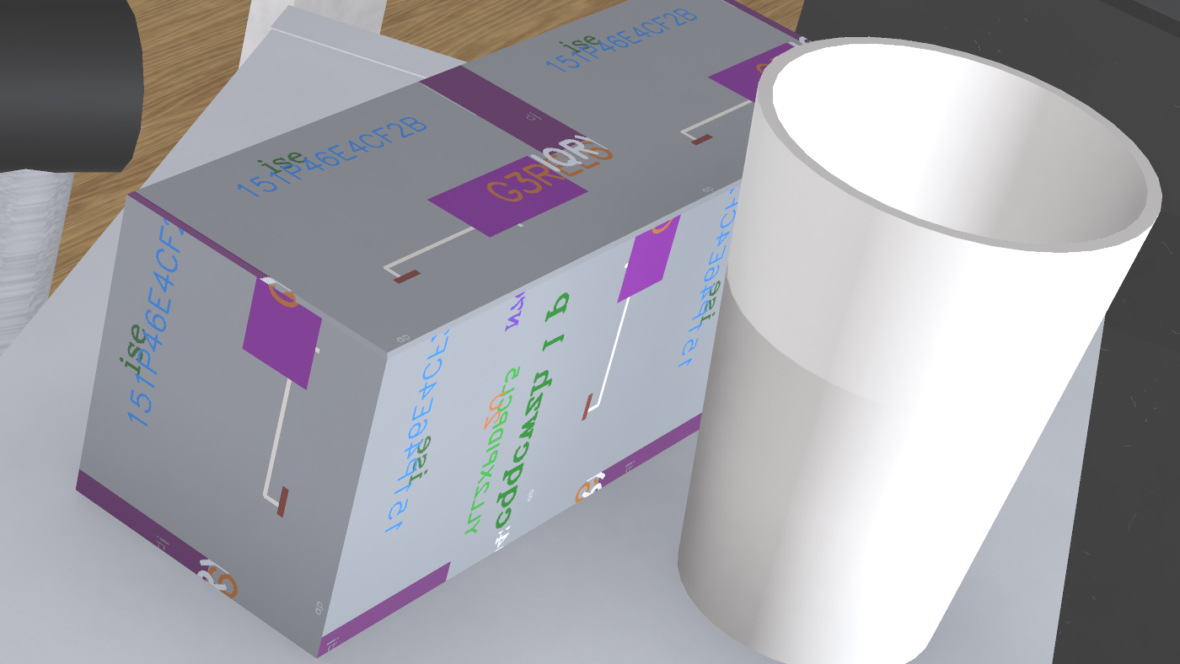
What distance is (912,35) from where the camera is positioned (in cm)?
162.5

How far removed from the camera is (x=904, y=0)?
162.0 cm

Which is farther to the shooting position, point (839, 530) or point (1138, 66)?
point (1138, 66)

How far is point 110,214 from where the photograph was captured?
3.499m

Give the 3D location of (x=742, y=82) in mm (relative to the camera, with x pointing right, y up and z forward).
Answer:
(35, 57, 669)

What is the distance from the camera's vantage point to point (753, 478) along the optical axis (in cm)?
59.1

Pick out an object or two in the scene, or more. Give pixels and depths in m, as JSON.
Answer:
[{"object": "cup", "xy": [893, 335], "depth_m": 0.556}]

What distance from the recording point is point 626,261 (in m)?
0.600

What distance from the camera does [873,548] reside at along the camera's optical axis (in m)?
0.589

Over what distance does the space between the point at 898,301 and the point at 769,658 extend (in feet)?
0.318

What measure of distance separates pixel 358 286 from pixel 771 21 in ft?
0.598

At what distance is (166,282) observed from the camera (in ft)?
1.858

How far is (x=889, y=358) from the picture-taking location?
0.560 m

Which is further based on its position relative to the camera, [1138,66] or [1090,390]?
[1138,66]

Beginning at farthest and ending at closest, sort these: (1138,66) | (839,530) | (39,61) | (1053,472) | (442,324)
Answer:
(1138,66), (39,61), (1053,472), (839,530), (442,324)

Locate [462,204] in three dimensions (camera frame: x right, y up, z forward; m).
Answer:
(-0.026, 0.026, 0.591)

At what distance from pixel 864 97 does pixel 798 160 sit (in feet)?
0.205

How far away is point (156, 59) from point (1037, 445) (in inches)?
127.61
